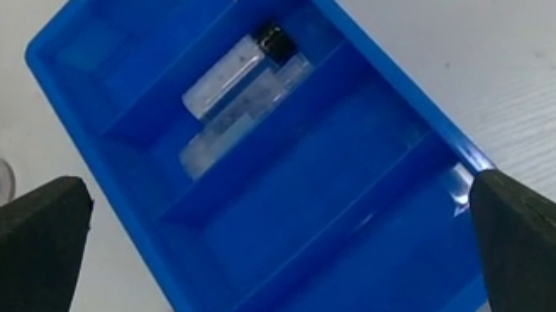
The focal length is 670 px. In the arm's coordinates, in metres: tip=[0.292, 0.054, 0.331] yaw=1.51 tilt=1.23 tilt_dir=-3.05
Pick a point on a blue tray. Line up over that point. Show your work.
Blue tray: pixel (316, 263)
Going straight down, the gripper lands at: (489, 276)
Gap right in the image ≈ -0.107 m
Gap up in the image ≈ 0.011 m
Image right, in the arm's axes = (cos(yaw), sin(yaw)) = (cos(1.51), sin(1.51)) = (0.061, 0.998)
Image up, in the arm's axes = (-sin(yaw), cos(yaw)) = (-0.998, 0.061)
Move = gap right × image right + gap up × image up = -0.107 × (0.061, 0.998) + 0.011 × (-0.998, 0.061) = (-0.018, -0.106) m
New position = tip + move = (0.292, 0.054) + (-0.018, -0.106) = (0.274, -0.052) m
Length of the move = √((-0.018)² + (-0.106)²) = 0.108 m
Lined up already (within 0.02 m)? 0.108 ≥ 0.02, so no
